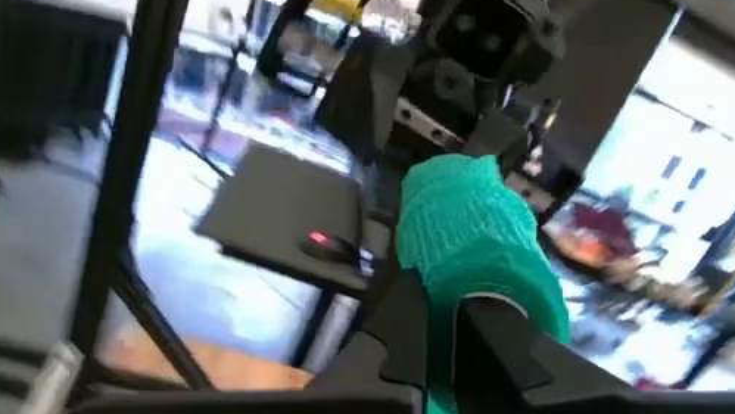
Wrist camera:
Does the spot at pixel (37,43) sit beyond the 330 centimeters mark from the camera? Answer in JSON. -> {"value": false}
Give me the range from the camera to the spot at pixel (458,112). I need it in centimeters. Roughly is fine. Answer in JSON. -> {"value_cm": 24}
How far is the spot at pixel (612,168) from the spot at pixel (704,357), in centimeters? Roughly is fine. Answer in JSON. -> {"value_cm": 143}
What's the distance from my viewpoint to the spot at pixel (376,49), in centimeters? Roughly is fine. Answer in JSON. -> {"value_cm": 24}
